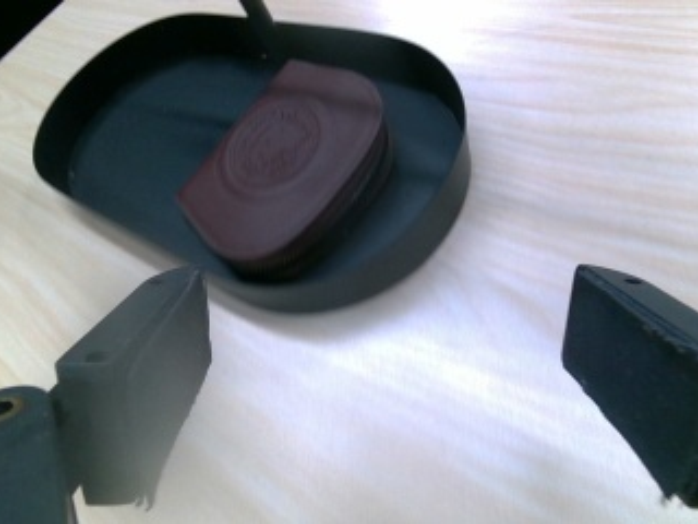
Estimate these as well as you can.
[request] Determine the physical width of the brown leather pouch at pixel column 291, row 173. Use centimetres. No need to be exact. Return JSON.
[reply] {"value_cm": 11}
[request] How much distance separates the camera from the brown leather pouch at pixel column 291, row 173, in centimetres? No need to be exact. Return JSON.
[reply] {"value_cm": 22}
